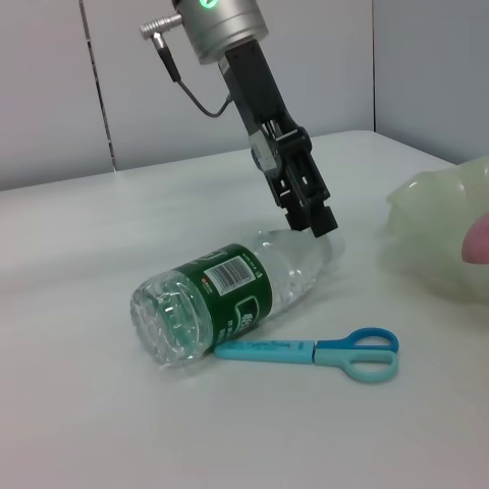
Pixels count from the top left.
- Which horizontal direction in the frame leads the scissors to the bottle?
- left
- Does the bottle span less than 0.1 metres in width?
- yes
